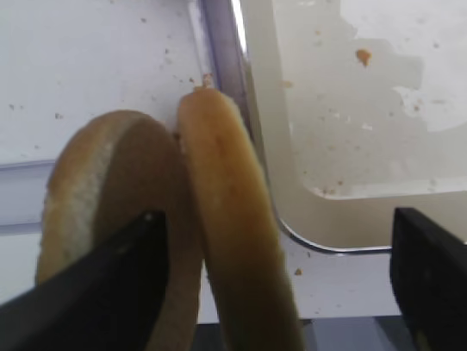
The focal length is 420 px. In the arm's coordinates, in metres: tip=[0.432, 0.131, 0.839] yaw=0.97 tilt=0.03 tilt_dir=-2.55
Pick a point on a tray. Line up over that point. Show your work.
Tray: at (285, 171)
Where the gripper would land: (280, 239)
Gap right in the picture ≈ 0.002 m
Gap up in the picture ≈ -0.005 m (measured in the arm's xy plane; from this camera angle, the point appears above the landing spot)
Picture right, in the arm's axes = (cos(yaw), sin(yaw)) = (cos(0.97), sin(0.97)) = (0.565, 0.825)
Picture up, in the arm's axes = (-sin(yaw), cos(yaw)) = (-0.825, 0.565)
Move = gap right · picture right + gap up · picture up = 0.002 · (0.565, 0.825) + (-0.005) · (-0.825, 0.565) = (0.005, -0.001) m
New position = tip + move = (0.432, 0.131) + (0.005, -0.001) = (0.437, 0.130) m
Length of the move = √(0.005² + (-0.001)²) = 0.005 m
Lined up already (within 0.02 m)? 0.005 < 0.02, so yes
